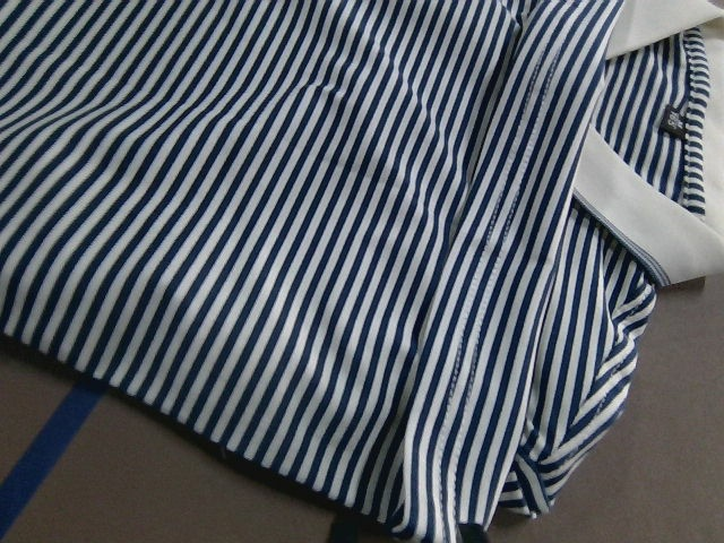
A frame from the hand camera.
A string stretched from point 180,251 to point 278,137 would measure 6.3 centimetres.
The z-distance from the camera to point 180,251 is 18.6 centimetres.
Ranking point 482,312 and point 204,520 by depth, the farther comes out as point 482,312.
